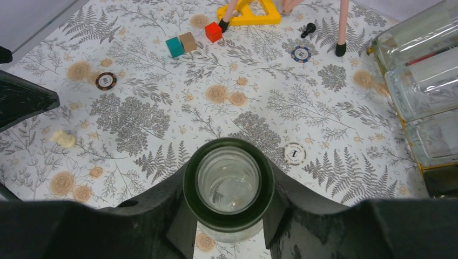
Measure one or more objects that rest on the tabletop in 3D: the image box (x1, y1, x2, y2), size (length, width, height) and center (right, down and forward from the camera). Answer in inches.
- cream chess piece: [50, 130, 76, 148]; [0.9, 0.6, 1.5]; [-10.8, 0.7, 15.4] in
- teal cube: [166, 37, 185, 58]; [1.1, 1.0, 1.1]; [-4.2, -6.3, 18.2] in
- wooden cube: [179, 32, 197, 52]; [1.1, 1.1, 1.0]; [-3.2, -6.7, 18.4] in
- red cube: [205, 22, 223, 43]; [1.1, 1.1, 1.0]; [-1.3, -7.7, 18.8] in

